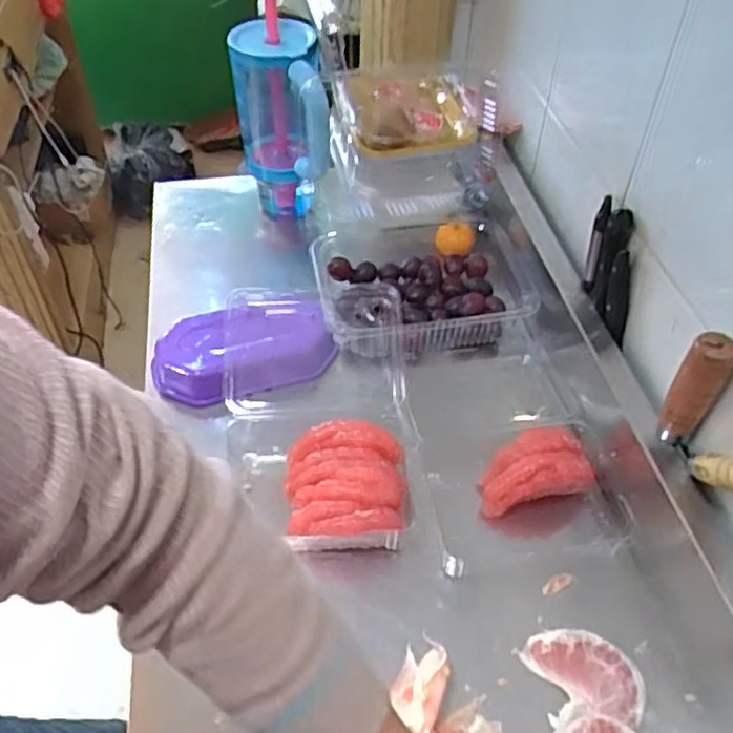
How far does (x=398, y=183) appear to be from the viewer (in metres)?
0.862

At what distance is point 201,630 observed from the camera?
326 mm

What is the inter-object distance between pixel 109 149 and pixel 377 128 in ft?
5.357

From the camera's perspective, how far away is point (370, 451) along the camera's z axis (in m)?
0.621

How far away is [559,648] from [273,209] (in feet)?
2.086

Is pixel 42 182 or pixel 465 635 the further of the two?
pixel 42 182

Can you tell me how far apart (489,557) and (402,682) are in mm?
126

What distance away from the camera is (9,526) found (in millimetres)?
252

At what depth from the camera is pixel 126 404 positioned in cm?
30.0

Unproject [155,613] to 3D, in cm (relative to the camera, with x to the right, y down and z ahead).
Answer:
(-9.5, 11.1, 31.9)

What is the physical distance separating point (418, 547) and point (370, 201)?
1.424 ft

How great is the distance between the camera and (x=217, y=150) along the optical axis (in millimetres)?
2409

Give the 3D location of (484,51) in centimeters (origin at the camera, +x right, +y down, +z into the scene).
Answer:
(17.0, -45.1, 102.1)

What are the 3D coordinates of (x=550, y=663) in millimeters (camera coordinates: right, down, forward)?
(140, 226, 542)

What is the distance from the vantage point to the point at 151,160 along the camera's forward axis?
7.128 ft

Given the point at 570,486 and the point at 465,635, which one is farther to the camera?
the point at 570,486

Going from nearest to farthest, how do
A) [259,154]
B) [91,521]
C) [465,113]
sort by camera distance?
[91,521], [465,113], [259,154]

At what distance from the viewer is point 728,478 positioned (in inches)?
19.45

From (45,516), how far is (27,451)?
0.026m

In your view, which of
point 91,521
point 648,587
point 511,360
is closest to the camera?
point 91,521

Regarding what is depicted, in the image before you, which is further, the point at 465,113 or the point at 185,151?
the point at 185,151

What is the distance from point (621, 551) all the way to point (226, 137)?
210.3 cm

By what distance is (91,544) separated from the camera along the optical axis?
0.899ft
